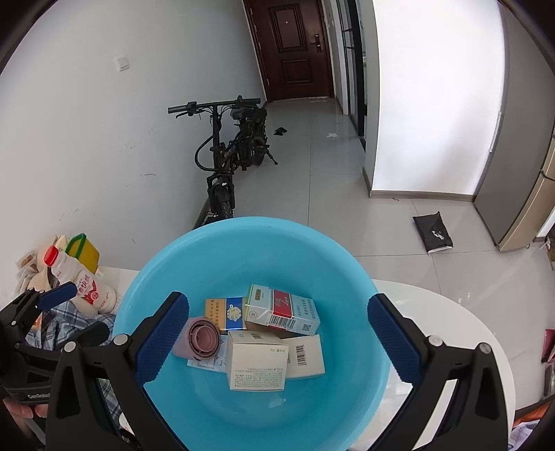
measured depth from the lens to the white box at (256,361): 183 millimetres
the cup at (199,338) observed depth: 233 millimetres
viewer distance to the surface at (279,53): 2597 millimetres
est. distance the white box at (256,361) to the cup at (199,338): 93 millimetres
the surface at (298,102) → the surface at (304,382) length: 3780 millimetres
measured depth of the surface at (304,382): 224 millimetres
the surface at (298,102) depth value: 3127 millimetres
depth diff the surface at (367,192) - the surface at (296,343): 1236 millimetres
